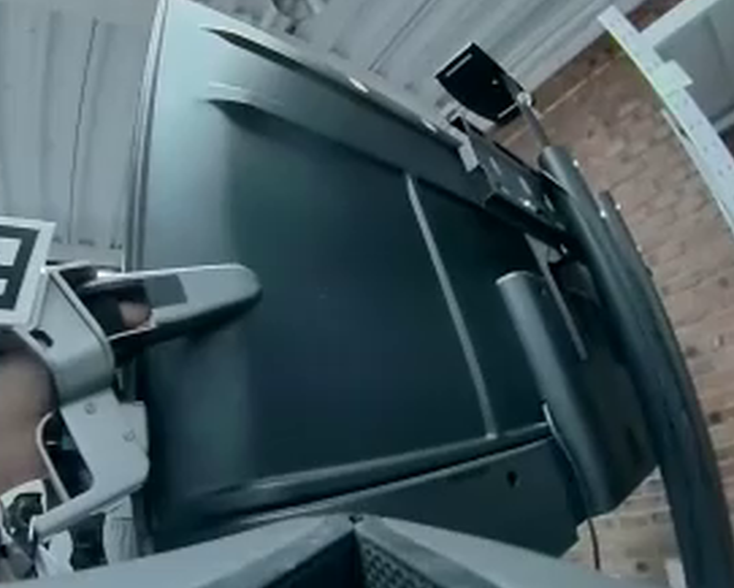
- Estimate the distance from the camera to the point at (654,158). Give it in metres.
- 1.34 metres
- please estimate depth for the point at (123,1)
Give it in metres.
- 1.23 metres
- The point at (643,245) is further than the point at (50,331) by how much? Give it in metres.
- 1.21 metres
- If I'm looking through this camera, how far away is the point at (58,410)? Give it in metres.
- 0.15 metres
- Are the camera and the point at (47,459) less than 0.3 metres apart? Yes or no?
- yes
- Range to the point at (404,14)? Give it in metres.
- 1.71 metres
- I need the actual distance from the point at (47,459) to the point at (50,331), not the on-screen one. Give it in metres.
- 0.06 metres
